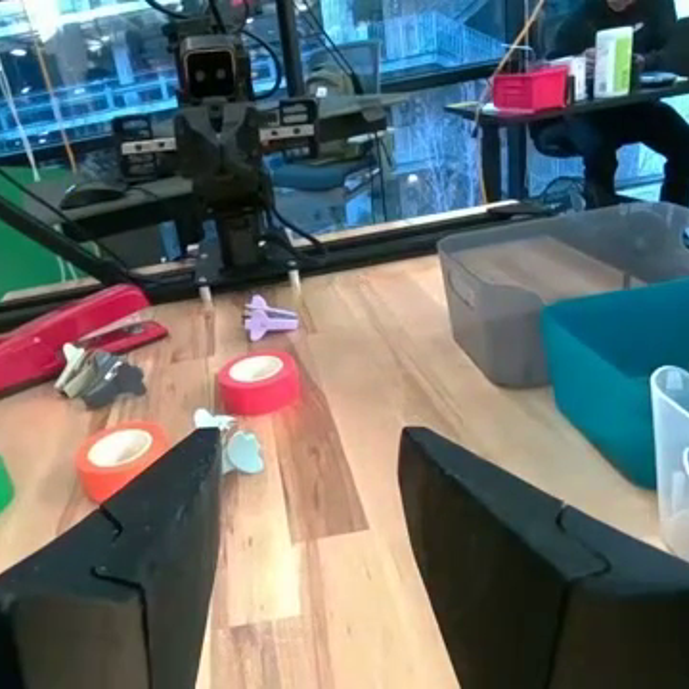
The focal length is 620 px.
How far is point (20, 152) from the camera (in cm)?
360.2
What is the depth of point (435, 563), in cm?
8.9
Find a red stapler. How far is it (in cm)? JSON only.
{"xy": [98, 324], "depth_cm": 63.6}
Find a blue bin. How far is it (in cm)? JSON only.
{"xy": [621, 333], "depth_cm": 41.2}
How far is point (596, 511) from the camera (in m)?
0.323
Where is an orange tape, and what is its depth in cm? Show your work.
Pixel: (127, 446)
Edges: (81, 482), (154, 423)
Apparent size = √((154 − 81)² + (482 − 423)²) = 94 px
True size ≈ 6.5 cm
Depth = focal length × true size ÷ apparent size = 620 × 6.5 ÷ 94 = 42.9 cm
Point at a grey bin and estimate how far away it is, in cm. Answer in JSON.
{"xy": [531, 265], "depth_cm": 53.8}
